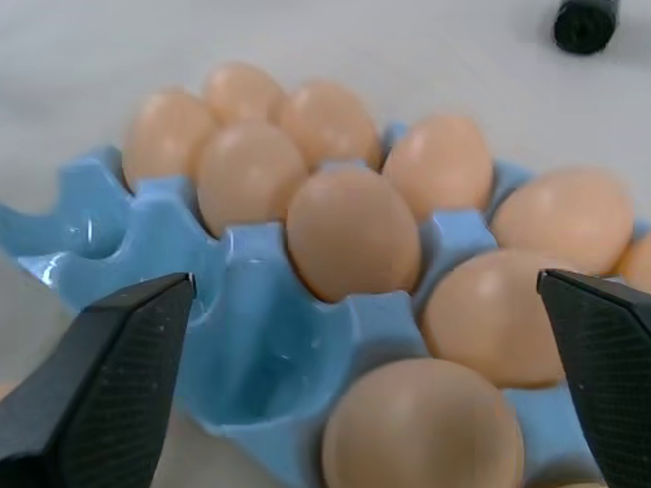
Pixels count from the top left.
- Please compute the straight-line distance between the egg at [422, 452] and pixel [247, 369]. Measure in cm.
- 6.3 cm.
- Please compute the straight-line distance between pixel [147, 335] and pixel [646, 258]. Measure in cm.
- 14.9 cm.
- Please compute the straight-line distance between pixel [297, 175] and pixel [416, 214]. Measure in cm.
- 4.4 cm.
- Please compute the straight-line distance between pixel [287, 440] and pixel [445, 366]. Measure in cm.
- 4.1 cm.
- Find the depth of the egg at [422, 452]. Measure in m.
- 0.102 m.
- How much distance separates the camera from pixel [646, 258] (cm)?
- 15.5 cm.
